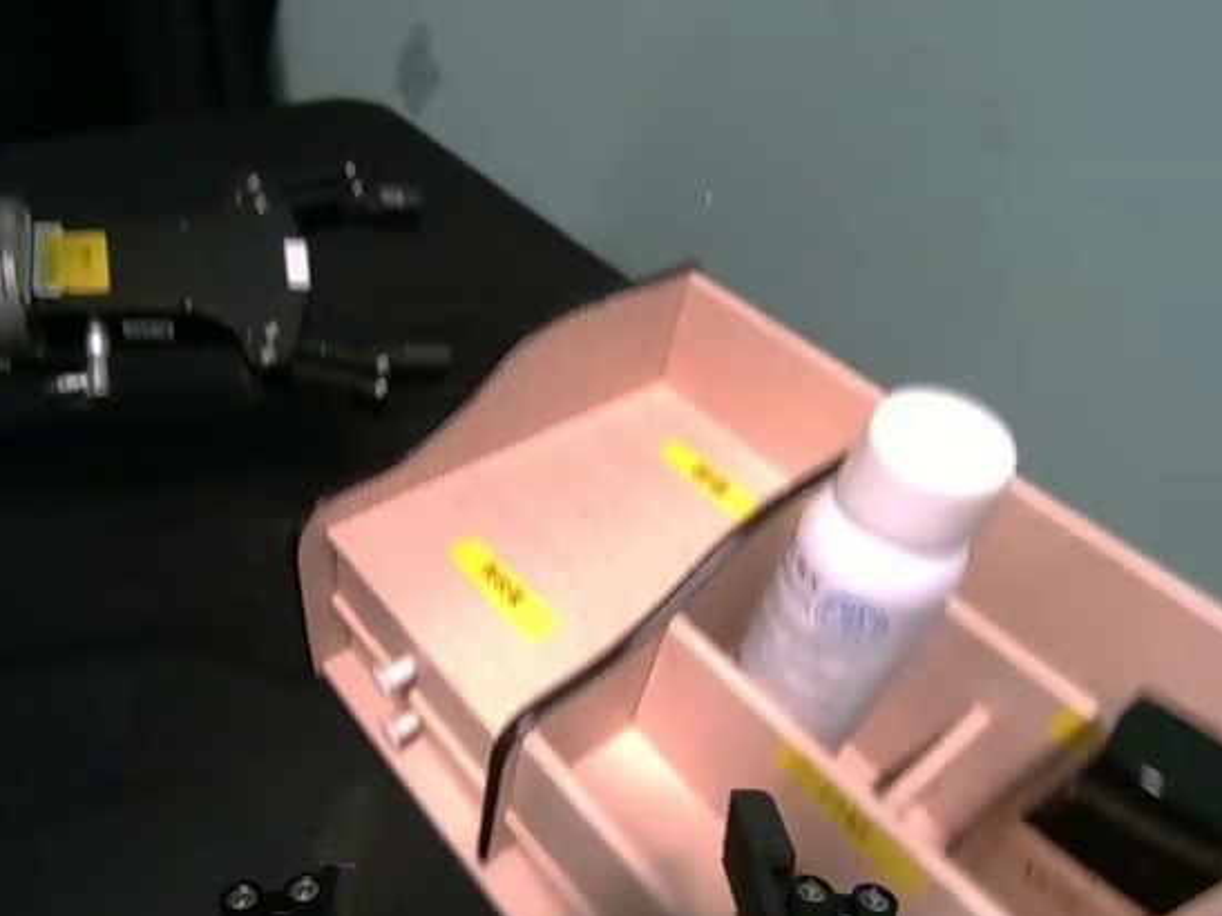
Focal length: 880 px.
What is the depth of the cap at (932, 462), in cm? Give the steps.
Physical size ≈ 4.0 cm
Edge pixels: (887, 538), (971, 398)
Apparent size = √((971 - 887)² + (538 - 398)²) = 163 px
Distance = focal length × physical size / apparent size = 880 × 4.0 / 163 = 21.6 cm
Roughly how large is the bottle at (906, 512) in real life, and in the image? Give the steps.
Physical size ≈ 10.0 cm
Edge pixels: (780, 701), (979, 404)
Apparent size = √((979 - 780)² + (701 - 404)²) = 358 px
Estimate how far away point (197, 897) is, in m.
0.304
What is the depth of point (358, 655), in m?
0.365
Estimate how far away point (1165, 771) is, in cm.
19.9
